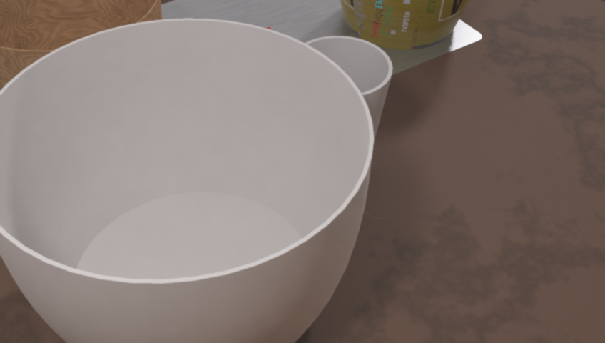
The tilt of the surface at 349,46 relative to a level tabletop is 84 degrees.
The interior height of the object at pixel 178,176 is 15.2 cm.
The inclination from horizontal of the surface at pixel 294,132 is 81 degrees.
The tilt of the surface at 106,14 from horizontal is 84 degrees.
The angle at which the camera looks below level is 44 degrees.
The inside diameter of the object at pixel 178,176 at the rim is 24.5 cm.
